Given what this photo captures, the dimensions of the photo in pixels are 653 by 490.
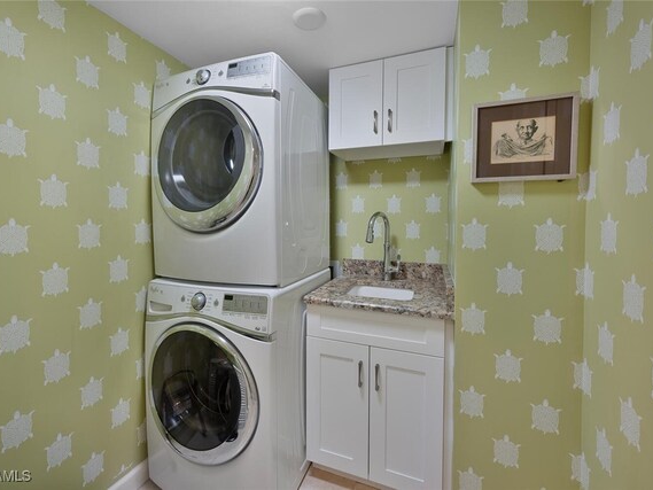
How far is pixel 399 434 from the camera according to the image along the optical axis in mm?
1335

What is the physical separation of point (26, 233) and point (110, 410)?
0.84m

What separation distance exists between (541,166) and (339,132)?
102 cm

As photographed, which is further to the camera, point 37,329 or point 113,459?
point 113,459

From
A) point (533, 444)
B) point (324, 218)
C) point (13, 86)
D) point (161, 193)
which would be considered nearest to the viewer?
point (13, 86)

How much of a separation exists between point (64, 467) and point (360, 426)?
4.00ft

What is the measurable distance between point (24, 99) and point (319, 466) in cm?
201

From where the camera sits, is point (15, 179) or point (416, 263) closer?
point (15, 179)

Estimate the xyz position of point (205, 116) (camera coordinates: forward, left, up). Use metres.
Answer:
(1.34, 0.56, 0.59)

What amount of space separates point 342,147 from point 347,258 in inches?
29.5

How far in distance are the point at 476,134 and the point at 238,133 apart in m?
0.96

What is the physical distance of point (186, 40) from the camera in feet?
4.81

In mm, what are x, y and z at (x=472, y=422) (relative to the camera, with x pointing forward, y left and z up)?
(1210, -588, -721)

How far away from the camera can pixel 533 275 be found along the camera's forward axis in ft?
3.69

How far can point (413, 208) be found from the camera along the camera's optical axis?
6.26 ft

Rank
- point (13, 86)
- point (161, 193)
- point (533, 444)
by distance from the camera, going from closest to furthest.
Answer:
1. point (13, 86)
2. point (533, 444)
3. point (161, 193)

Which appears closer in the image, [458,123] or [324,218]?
[458,123]

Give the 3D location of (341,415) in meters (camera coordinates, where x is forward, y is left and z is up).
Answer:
(1.43, -0.07, -0.83)

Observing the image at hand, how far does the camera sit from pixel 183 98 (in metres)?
1.35

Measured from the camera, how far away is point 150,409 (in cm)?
138

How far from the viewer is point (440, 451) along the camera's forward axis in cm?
126

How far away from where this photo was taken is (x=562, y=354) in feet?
3.61

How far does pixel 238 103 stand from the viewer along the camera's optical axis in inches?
49.1
